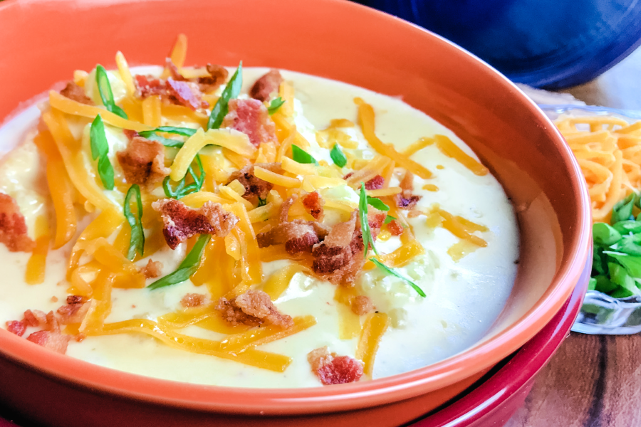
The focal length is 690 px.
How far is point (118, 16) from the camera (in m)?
0.251
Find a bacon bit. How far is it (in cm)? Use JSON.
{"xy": [192, 220], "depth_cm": 18.6}
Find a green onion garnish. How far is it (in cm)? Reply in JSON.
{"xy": [134, 223], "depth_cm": 19.3}
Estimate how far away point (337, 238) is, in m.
0.187
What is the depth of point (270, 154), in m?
0.216
